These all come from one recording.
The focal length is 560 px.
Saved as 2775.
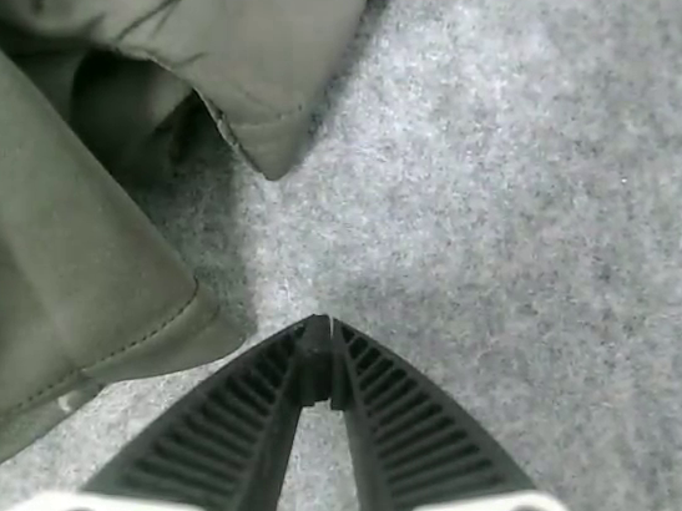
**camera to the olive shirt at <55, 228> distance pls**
9.7 centimeters

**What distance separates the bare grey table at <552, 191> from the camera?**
13.6 centimeters

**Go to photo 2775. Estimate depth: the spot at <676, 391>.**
13.0 centimeters

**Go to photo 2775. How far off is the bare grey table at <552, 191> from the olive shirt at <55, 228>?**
10.8 centimeters

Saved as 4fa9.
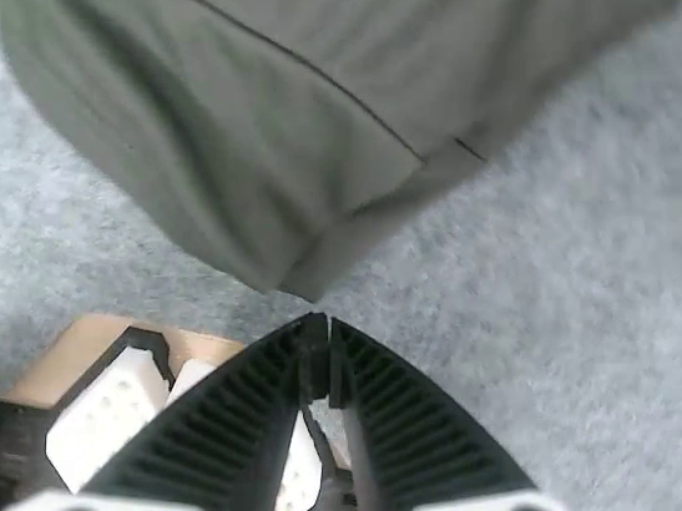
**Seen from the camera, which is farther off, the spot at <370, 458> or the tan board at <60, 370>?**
the tan board at <60, 370>

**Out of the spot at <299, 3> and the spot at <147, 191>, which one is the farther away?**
the spot at <147, 191>

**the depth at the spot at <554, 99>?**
17.8 centimeters

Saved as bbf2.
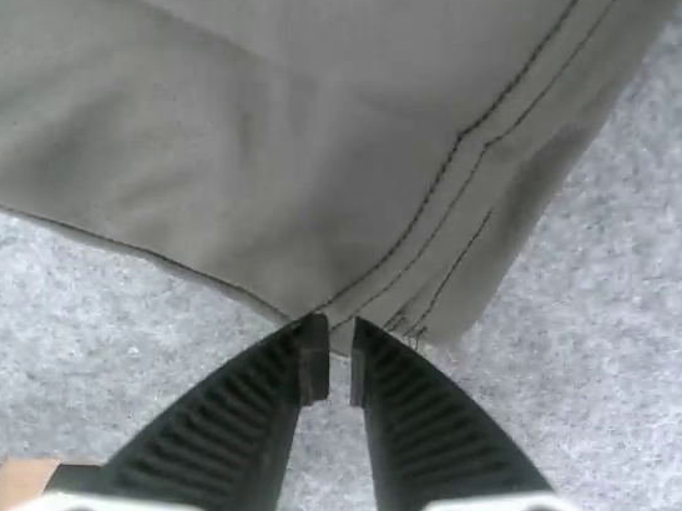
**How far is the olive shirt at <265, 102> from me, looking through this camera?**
12.5 centimeters

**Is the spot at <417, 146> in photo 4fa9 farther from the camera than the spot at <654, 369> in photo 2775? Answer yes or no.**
yes

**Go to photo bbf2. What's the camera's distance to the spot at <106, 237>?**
14.2 centimeters

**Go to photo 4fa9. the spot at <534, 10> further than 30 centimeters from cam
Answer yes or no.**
no

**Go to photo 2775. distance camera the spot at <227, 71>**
11.6 centimeters

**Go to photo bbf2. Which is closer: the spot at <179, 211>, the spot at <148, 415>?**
the spot at <179, 211>

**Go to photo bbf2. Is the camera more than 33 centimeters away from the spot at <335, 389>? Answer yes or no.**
no

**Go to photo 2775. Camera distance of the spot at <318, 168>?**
14.2 centimeters

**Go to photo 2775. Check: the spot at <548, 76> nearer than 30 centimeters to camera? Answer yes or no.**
yes

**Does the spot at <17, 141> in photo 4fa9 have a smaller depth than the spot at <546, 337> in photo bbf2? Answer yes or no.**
no

